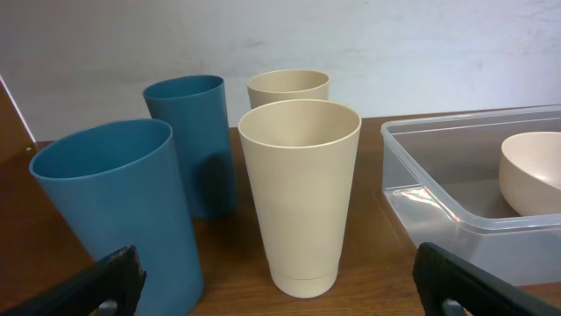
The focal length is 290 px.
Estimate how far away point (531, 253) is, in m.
0.233
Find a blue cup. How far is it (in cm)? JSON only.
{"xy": [186, 99], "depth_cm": 28.2}
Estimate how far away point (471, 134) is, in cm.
37.2
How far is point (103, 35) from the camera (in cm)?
53.1
